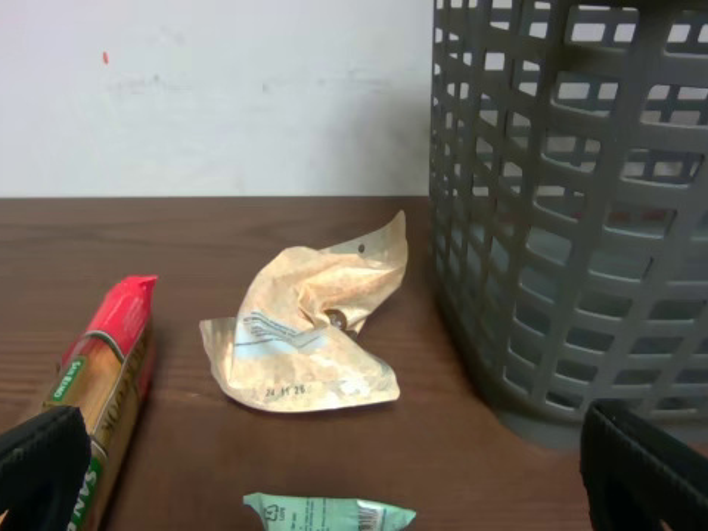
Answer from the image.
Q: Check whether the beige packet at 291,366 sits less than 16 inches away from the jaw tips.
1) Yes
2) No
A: 1) Yes
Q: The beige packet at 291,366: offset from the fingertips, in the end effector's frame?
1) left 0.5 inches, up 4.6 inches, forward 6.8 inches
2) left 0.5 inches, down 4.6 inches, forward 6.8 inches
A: 2) left 0.5 inches, down 4.6 inches, forward 6.8 inches
